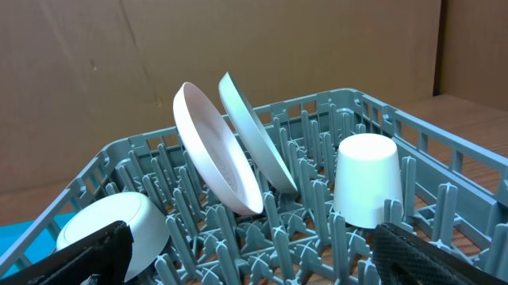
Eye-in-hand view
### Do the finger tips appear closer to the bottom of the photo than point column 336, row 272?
No.

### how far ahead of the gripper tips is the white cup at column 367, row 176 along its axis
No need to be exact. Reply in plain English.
Looks like 147 millimeters.

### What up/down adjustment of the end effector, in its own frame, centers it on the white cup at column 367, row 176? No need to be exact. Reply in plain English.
Go 67 millimeters down.

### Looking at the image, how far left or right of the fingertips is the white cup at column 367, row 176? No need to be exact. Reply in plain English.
Estimate: 115 millimeters to the right.

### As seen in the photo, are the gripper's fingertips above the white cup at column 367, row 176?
No.

